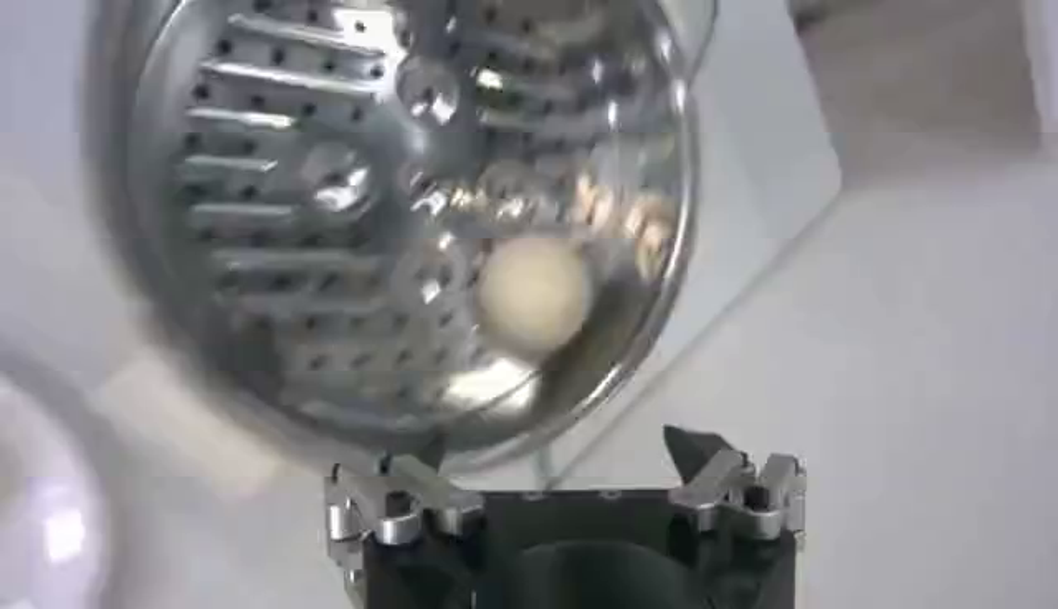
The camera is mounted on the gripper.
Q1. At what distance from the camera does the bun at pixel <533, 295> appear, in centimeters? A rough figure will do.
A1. The depth is 32 cm.

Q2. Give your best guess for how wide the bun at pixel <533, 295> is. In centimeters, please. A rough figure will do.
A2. About 7 cm across.

